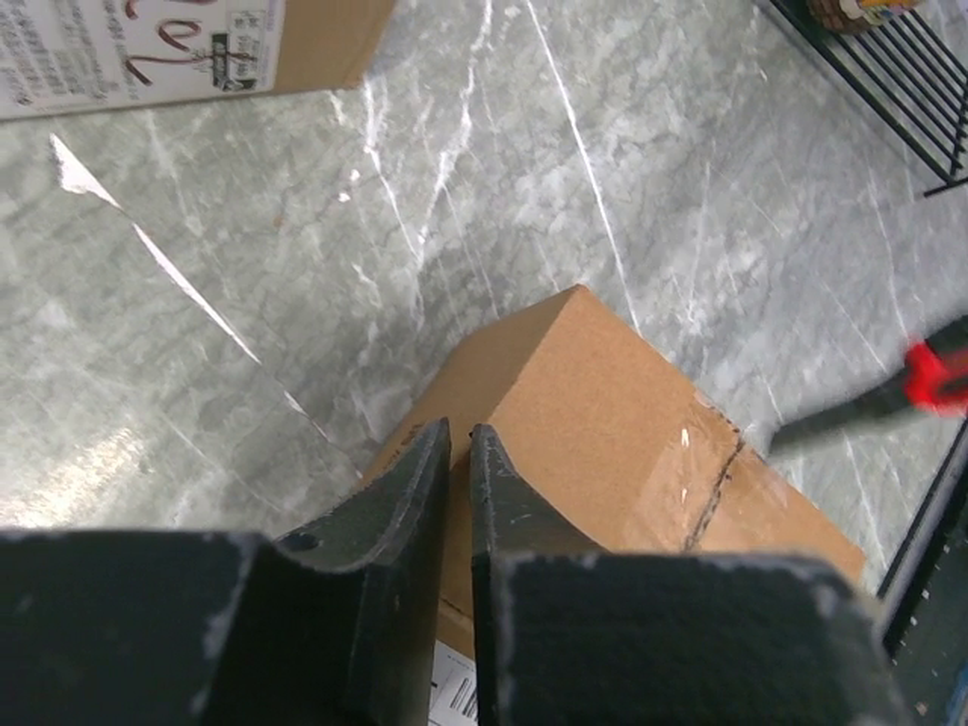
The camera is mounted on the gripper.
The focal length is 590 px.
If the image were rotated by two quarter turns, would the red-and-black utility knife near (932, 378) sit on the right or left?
left

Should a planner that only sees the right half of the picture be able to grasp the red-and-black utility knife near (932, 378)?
yes

